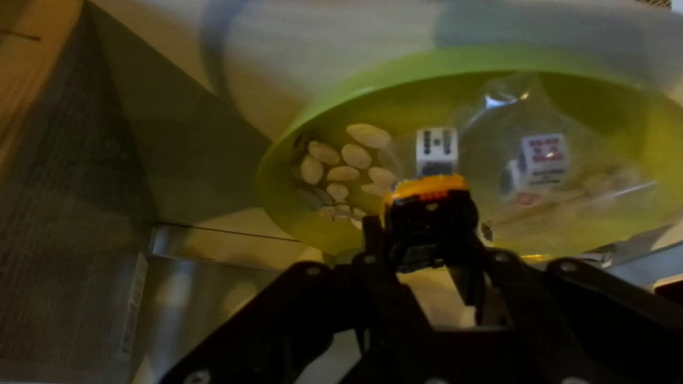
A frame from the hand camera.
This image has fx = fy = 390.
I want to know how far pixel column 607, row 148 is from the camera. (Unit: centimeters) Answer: 15.3 centimeters
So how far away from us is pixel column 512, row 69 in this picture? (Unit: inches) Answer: 4.5 inches
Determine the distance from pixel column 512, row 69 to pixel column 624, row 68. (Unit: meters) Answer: 0.044 meters
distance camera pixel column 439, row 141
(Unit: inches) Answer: 5.9 inches
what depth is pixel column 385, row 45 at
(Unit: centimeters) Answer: 12.7 centimeters
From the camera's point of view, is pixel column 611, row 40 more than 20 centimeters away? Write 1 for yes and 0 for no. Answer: 0
